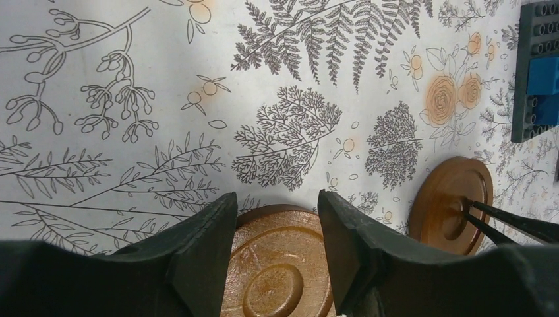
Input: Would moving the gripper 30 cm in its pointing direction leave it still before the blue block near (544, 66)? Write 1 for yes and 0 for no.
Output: 0
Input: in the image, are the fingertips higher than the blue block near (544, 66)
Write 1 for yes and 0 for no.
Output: 0
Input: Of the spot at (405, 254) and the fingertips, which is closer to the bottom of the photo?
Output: the spot at (405, 254)
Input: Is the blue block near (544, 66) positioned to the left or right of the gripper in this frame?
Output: right
